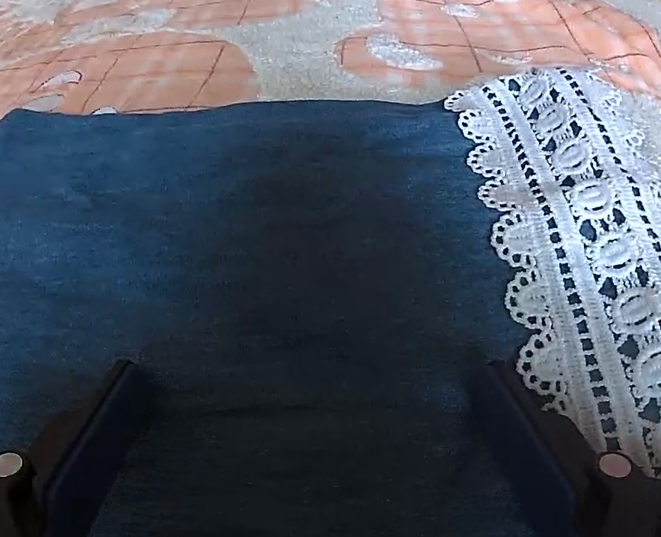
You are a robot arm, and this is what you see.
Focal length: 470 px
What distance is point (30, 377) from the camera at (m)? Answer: 0.117
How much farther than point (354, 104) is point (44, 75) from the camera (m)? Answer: 0.091
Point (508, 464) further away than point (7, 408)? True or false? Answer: False.
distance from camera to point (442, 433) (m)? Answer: 0.101
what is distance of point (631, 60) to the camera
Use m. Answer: 0.227
